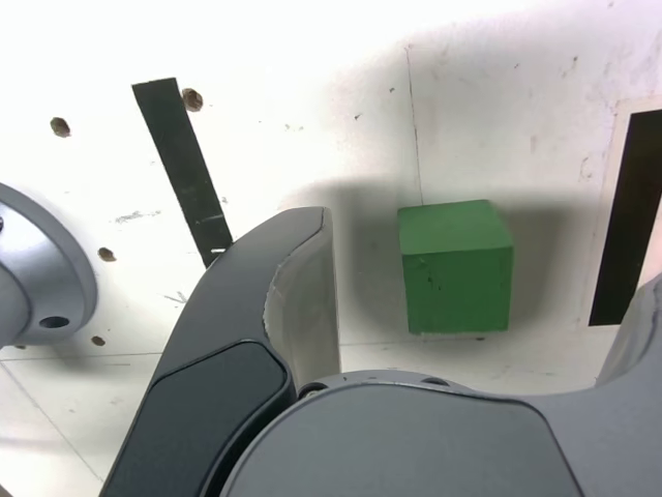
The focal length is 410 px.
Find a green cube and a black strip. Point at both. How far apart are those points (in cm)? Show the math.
Green cube: pixel (456, 245), depth: about 14.7 cm
Black strip: pixel (157, 97), depth: about 16.5 cm
Gap across the image: about 13.2 cm
Depth gap = 16.5 - 14.7 = 1.8 cm
Straight-line distance = sqrt(gap across the image^2 + depth gap^2) = sqrt(13.2^2 + 1.8^2) = 13.3 cm
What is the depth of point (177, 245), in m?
0.204
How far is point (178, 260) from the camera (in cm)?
20.9
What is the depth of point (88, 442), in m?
0.314
